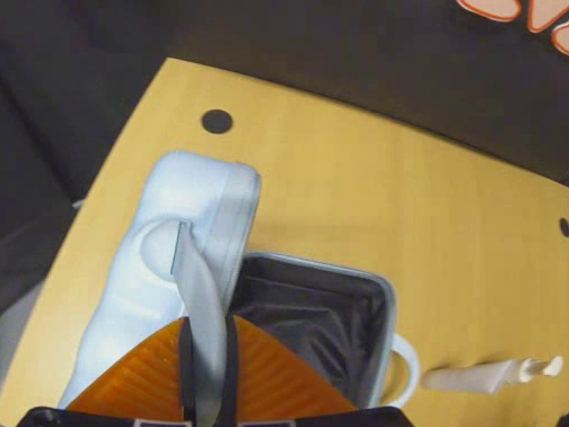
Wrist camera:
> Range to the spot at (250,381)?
Approx. 10.2 cm
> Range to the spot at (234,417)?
Approx. 8.1 cm
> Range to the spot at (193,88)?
Approx. 61.9 cm
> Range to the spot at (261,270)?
Approx. 45.5 cm
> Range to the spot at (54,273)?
Approx. 40.8 cm
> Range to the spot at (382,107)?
Approx. 67.5 cm
